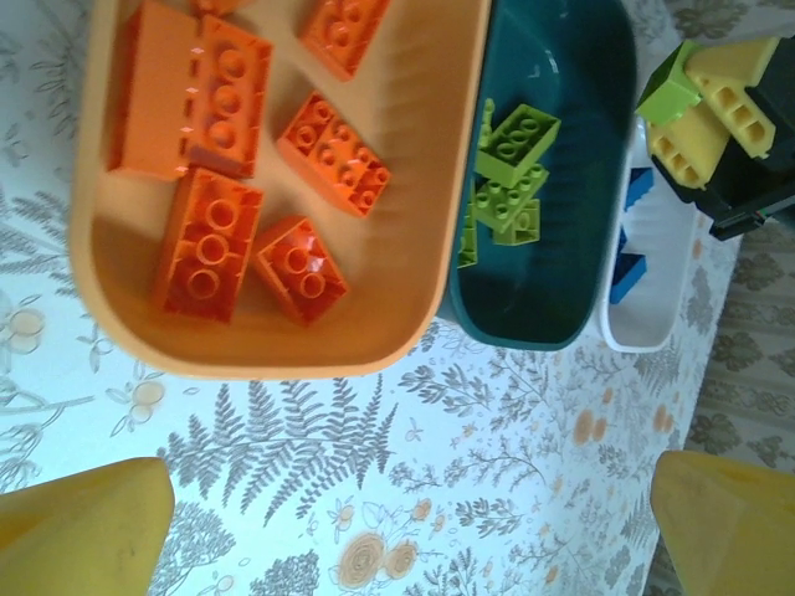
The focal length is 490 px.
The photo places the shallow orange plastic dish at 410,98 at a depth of 27.0 centimetres.
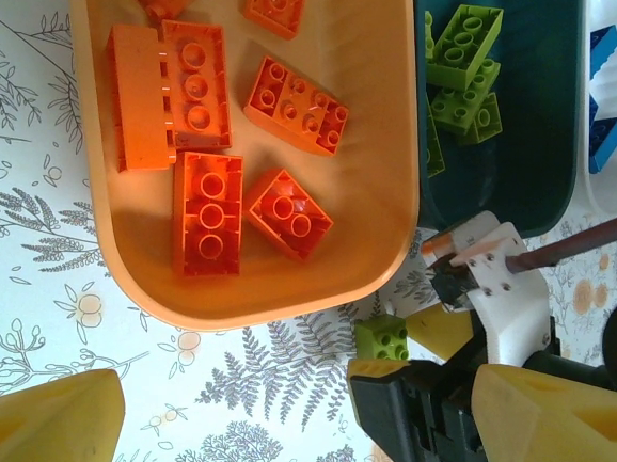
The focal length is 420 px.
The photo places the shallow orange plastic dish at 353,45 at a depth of 25.0 centimetres.
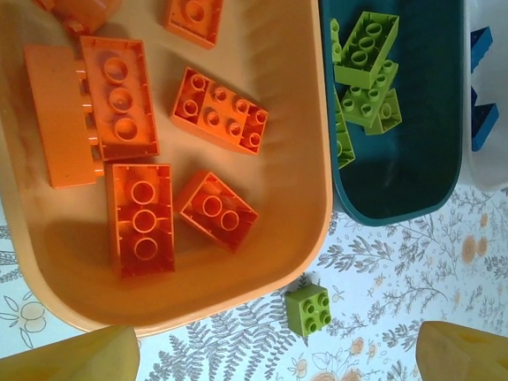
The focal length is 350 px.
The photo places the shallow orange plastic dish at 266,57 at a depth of 23.1 centimetres.
